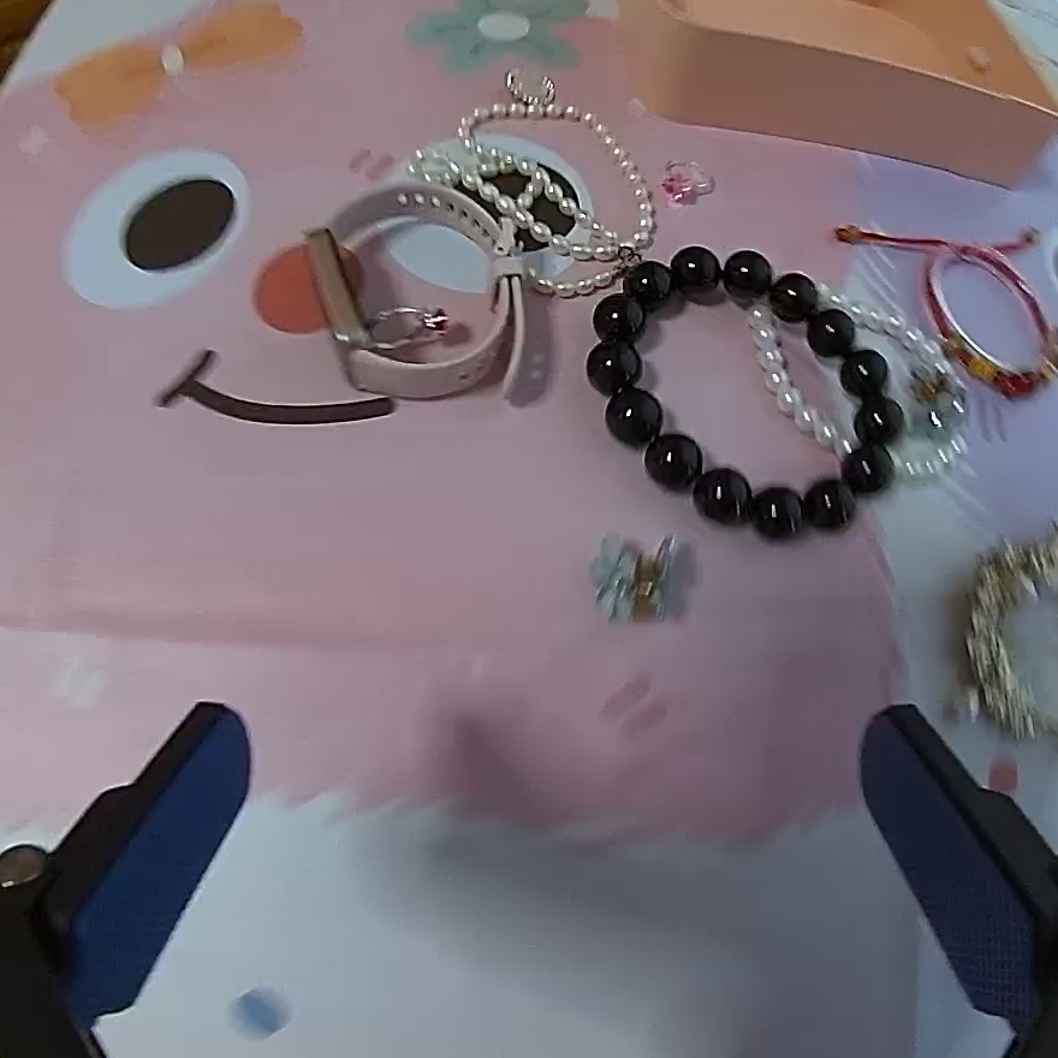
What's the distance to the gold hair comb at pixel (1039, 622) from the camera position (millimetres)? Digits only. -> 195
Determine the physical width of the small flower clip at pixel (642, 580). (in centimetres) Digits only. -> 1.9
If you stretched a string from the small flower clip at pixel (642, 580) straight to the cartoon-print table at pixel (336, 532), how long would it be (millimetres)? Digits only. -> 79
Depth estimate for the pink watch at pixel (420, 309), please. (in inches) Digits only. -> 8.1
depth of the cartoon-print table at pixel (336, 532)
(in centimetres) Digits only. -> 18.3
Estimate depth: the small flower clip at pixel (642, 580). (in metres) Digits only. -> 0.186
